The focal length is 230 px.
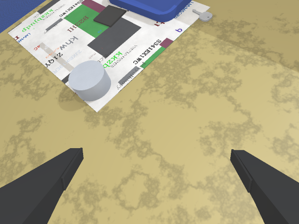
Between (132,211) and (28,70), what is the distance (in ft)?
1.167

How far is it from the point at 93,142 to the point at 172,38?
237 millimetres

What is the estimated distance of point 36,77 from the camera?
1.502 feet

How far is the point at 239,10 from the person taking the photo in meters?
0.433

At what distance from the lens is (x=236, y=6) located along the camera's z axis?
43.9cm

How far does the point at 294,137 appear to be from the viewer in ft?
0.962

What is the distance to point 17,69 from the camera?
484 mm

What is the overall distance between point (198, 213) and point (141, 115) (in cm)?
16.2

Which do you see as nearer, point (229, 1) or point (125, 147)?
point (125, 147)

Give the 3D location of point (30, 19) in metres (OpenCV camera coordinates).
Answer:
(-0.290, -0.225, 0.569)

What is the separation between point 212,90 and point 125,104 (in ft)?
0.459

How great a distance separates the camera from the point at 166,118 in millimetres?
348

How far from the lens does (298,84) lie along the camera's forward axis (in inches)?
12.98

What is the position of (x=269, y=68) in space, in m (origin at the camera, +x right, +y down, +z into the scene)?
(0.186, -0.068, 0.354)

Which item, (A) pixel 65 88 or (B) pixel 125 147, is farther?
(A) pixel 65 88

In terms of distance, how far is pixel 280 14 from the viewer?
405 millimetres

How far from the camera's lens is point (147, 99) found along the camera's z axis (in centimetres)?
37.3

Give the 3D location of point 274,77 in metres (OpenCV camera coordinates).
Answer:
(0.188, -0.051, 0.344)

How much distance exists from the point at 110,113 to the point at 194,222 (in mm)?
202

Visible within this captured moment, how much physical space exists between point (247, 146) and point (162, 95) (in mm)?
146
